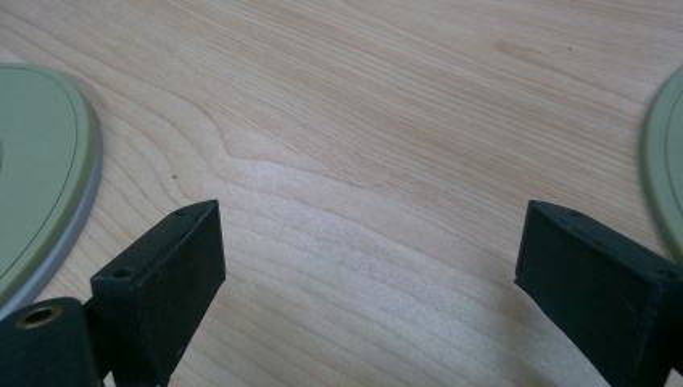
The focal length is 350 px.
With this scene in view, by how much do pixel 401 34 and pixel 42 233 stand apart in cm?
17.4

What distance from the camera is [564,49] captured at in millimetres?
151

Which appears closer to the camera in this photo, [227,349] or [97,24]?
[227,349]

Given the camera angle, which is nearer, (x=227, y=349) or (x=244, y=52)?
(x=227, y=349)

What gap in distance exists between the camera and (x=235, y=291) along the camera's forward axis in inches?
4.79

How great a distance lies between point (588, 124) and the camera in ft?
0.434

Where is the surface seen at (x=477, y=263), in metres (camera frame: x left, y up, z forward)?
(-0.045, -0.023, 0.114)

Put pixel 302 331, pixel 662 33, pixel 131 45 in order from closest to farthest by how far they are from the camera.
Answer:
pixel 302 331 → pixel 662 33 → pixel 131 45

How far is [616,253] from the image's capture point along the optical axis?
0.211ft

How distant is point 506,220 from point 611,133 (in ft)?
0.180

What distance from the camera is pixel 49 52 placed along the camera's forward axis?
7.95 inches

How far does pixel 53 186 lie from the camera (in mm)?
142

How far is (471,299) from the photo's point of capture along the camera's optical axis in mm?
110

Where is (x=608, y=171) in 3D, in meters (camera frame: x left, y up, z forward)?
(-0.094, 0.008, 0.122)

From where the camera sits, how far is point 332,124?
0.488 feet

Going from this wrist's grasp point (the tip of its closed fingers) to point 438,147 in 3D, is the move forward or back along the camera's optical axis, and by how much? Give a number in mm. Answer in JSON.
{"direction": "forward", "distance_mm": 24}

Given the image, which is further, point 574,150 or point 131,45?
point 131,45

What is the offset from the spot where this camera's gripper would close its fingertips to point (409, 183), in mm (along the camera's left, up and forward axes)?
(-17, 10, 19)

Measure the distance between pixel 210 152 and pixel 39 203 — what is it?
0.069m

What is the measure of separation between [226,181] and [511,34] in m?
0.143

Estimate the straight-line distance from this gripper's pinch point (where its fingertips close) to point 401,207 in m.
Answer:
0.020

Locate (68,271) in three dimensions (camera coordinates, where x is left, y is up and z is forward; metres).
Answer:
(0.106, -0.030, 0.135)

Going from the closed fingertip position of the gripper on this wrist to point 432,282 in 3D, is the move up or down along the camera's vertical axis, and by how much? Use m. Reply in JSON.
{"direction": "down", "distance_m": 0.023}

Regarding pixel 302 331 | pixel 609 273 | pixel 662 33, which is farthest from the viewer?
pixel 662 33

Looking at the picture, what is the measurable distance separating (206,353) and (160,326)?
0.058 m

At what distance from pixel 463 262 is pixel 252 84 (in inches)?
4.82

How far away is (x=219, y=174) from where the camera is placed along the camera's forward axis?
145 mm
